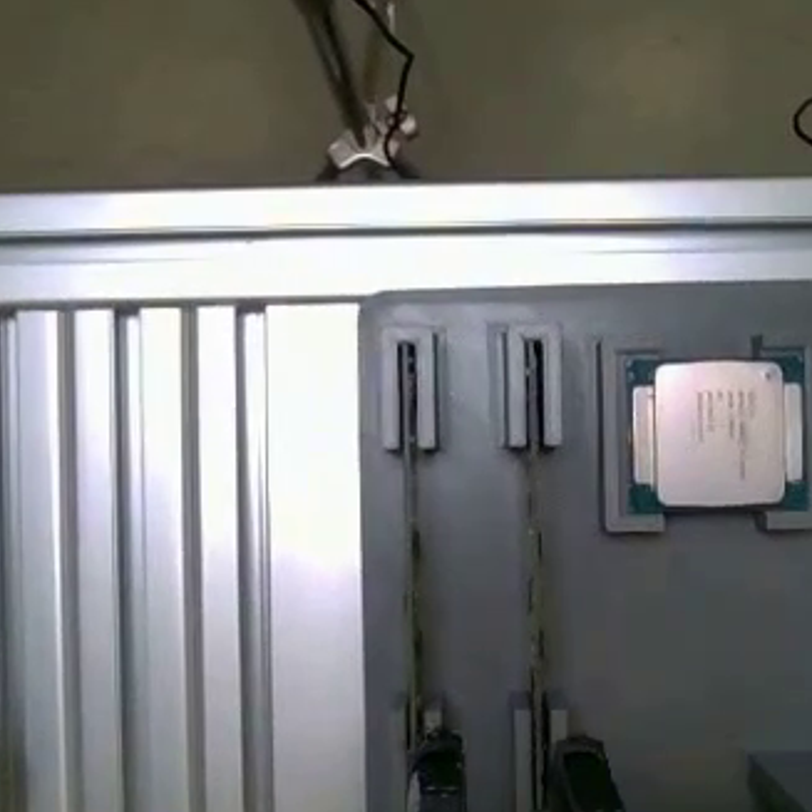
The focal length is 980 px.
What would you say the width of the square silver processor chip is in cm?
Answer: 3.9
